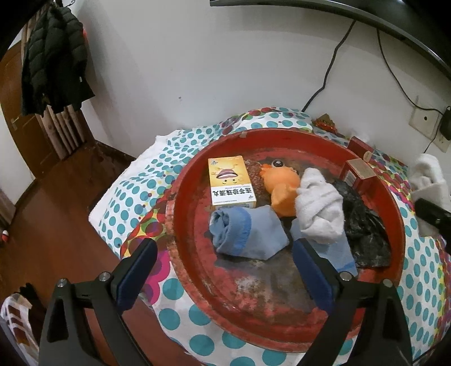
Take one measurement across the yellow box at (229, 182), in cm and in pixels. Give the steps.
Real span ≈ 5.1 cm
Edge pixels: (210, 184), (250, 180)
Span in the image = √((250 - 210)² + (184 - 180)²) = 40 px
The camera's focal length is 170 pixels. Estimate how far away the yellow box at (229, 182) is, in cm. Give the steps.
Distance from the camera = focal length × real span / span in the image = 170 × 5.1 / 40 = 21.7 cm
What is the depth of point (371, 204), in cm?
21.2
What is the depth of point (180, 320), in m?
0.135
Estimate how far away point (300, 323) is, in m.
0.124
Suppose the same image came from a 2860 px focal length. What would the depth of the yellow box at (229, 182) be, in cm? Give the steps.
Distance from the camera = focal length × real span / span in the image = 2860 × 5.1 / 40 = 364.6 cm
